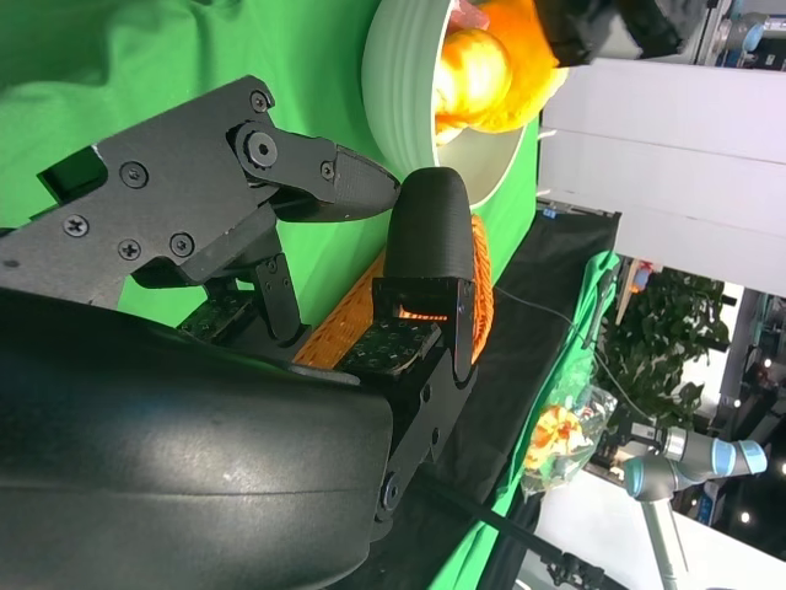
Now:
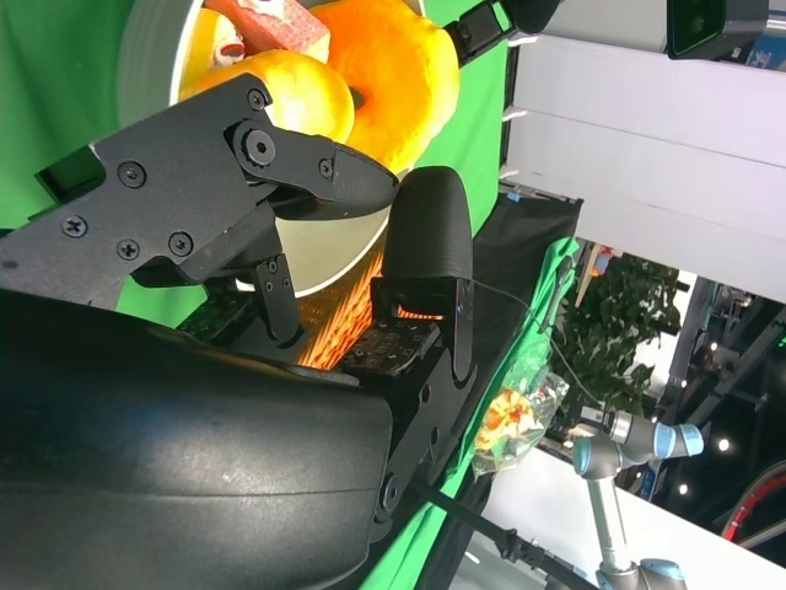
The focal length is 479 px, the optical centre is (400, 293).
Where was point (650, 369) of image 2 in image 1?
[699, 388]
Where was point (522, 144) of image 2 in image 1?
[554, 162]
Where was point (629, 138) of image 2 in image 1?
[663, 151]
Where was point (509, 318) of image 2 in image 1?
[552, 334]
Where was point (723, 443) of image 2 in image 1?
[784, 467]
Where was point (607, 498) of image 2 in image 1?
[664, 521]
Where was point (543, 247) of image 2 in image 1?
[582, 262]
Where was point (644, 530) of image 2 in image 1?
[706, 558]
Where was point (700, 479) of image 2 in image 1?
[763, 508]
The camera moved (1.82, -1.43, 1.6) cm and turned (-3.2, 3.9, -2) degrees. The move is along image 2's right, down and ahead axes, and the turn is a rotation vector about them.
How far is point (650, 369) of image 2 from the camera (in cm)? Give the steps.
Match in image 1: (699, 388)
Lens distortion: small
Corrected for the turn = (699, 388) rotated by (3.2, -3.9, 2) degrees = (650, 367)
Shift in y = 367 - 369 = -2 px, too small to triangulate
Depth ≈ 412.3 cm
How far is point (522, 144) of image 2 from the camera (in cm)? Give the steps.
Match in image 1: (554, 162)
Lens distortion: small
Corrected for the turn = (554, 162) rotated by (3.2, -3.9, 2) degrees = (526, 141)
Shift in x = 526 - 522 = 4 px, too small to triangulate
Depth ≈ 240.7 cm
